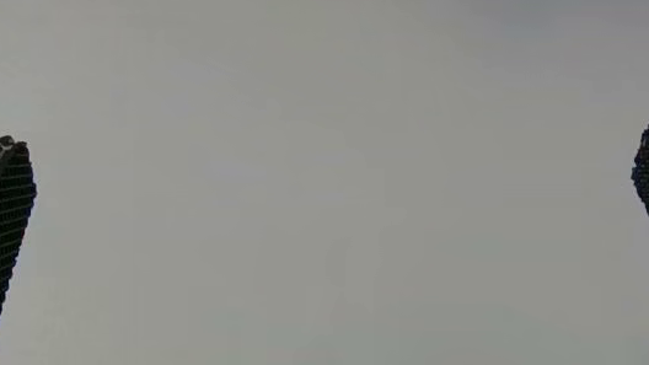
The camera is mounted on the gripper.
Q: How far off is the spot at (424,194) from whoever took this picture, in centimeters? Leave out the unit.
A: 33.9
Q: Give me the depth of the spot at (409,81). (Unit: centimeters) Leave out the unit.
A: 41.1
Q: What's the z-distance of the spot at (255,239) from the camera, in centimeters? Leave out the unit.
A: 31.3
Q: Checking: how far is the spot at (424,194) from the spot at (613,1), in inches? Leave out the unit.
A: 9.1
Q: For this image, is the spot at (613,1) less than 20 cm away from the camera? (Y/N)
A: N
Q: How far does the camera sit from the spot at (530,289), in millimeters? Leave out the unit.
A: 299
